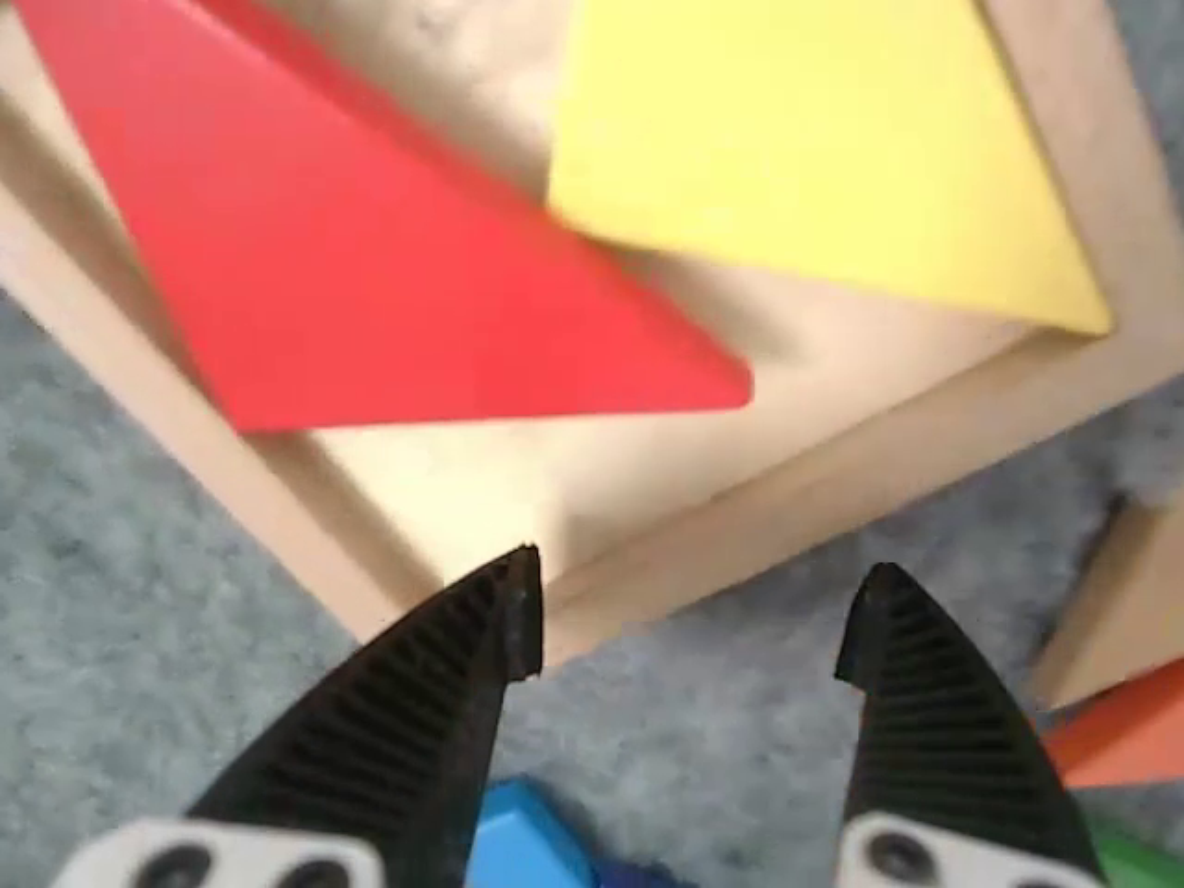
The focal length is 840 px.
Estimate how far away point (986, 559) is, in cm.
13.2
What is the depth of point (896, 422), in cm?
11.3
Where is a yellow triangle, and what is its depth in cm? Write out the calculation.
Location: (814, 148)
Edge pixels: (565, 78), (1047, 171)
Apparent size = √((1047 − 565)² + (171 − 78)²) = 491 px
Actual size ≈ 5.5 cm
Depth = focal length × actual size / apparent size = 840 × 5.5 / 491 = 9.4 cm
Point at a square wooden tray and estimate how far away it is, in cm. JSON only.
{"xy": [890, 456], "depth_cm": 11.3}
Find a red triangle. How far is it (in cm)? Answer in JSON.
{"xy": [369, 278], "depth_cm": 9.9}
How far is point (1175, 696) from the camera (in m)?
0.131
